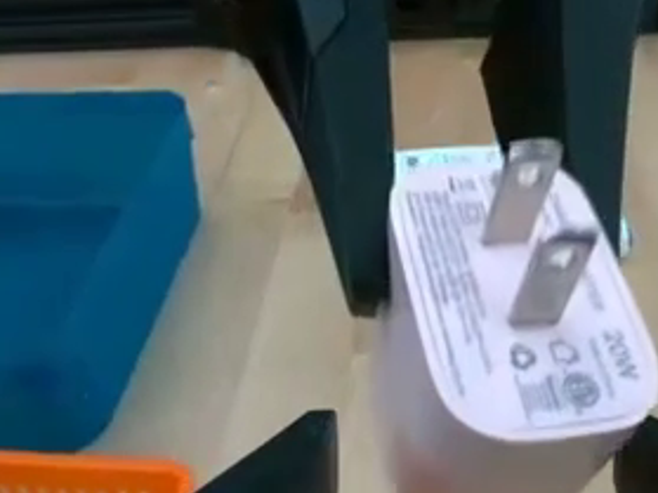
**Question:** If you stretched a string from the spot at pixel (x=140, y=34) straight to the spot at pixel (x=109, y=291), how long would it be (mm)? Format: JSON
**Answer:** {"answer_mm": 343}

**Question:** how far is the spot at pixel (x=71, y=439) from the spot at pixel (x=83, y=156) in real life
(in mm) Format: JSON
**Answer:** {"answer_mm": 177}

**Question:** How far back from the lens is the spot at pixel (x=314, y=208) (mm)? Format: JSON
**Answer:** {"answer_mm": 427}

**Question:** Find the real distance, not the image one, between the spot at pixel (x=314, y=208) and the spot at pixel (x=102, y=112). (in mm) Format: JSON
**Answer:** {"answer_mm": 120}

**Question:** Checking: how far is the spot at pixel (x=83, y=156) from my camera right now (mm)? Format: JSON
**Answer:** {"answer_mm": 430}

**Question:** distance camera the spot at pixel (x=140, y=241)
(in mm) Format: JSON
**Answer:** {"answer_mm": 343}

